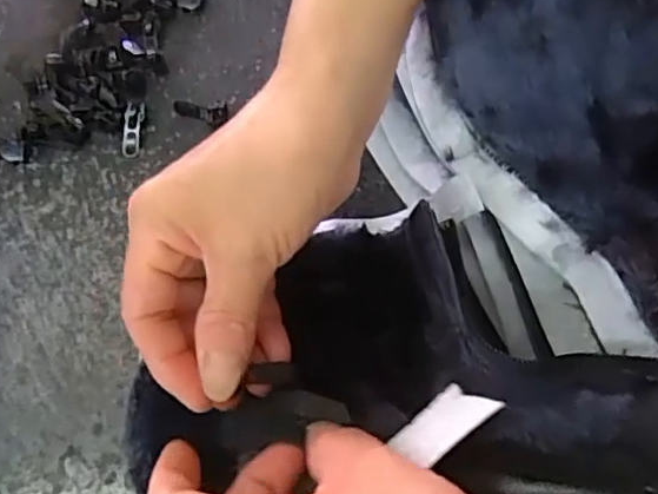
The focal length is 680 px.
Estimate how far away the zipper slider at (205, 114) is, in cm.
33.4
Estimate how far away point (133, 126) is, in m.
0.334
